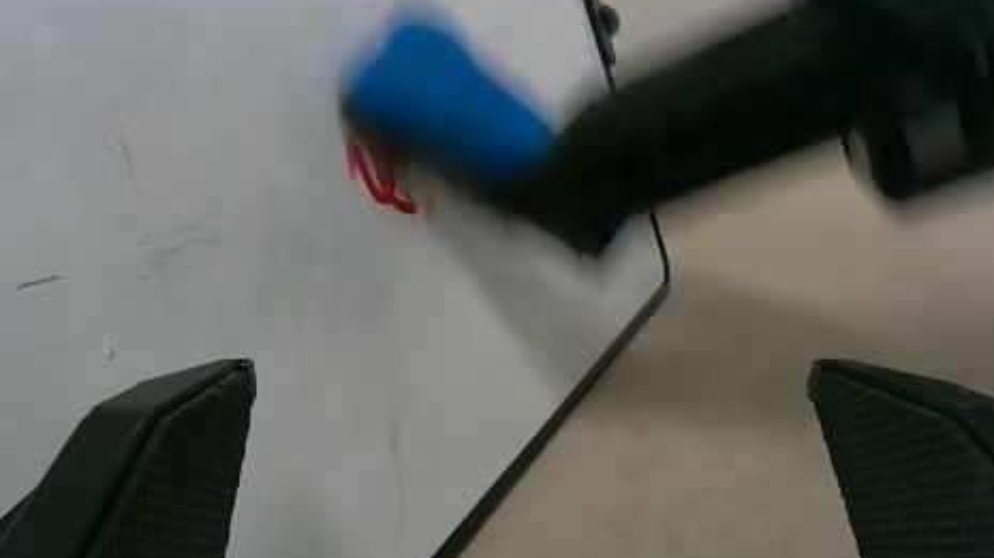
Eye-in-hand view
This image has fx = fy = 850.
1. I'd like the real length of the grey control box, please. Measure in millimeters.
This image doesn't seem to have a grey control box in it.
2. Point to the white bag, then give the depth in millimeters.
No white bag in view, so I can't say.
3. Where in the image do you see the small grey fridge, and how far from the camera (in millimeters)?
I can't see the small grey fridge here.
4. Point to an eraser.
<441, 97>
